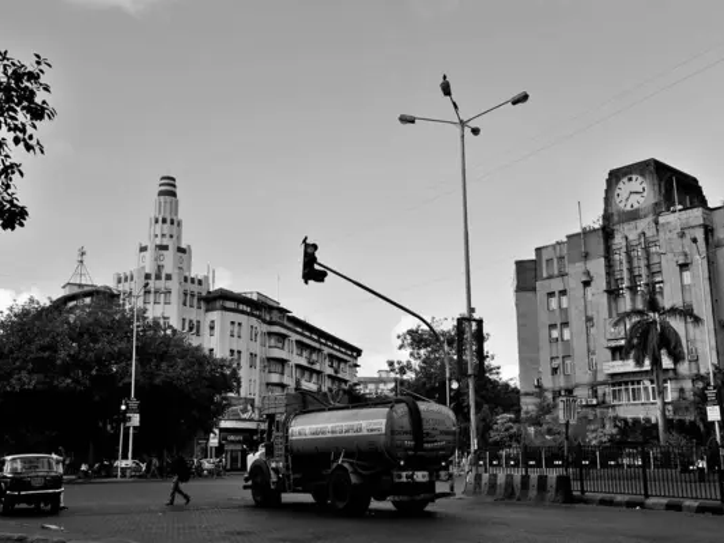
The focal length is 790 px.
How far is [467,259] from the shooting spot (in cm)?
2591

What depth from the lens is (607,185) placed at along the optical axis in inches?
2856

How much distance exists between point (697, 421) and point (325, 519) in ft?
159

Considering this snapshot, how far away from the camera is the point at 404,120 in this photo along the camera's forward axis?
85.5ft

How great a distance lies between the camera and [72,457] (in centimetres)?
5702

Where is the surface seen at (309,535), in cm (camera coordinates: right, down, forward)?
(-94, 474, 1421)

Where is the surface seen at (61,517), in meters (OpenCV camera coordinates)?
(-7.25, 5.95, 19.07)

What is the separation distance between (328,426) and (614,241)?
2214 inches

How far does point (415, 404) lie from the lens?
61.6 feet

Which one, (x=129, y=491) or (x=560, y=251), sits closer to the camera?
(x=129, y=491)

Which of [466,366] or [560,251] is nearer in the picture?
[466,366]

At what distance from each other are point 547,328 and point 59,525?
6312 centimetres

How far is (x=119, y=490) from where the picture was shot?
32.8 metres

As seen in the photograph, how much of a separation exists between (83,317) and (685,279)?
47011mm

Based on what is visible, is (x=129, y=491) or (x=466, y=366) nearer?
(x=466, y=366)

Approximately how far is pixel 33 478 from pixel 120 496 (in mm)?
8406

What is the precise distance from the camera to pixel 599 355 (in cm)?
7017

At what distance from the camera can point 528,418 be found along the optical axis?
68763 millimetres

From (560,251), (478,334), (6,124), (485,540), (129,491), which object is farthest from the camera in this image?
(560,251)

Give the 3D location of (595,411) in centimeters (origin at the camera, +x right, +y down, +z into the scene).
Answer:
(2031, 1220, 6898)

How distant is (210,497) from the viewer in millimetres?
27130

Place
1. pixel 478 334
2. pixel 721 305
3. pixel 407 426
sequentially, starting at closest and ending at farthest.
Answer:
pixel 407 426 → pixel 478 334 → pixel 721 305

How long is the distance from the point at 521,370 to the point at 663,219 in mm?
20617
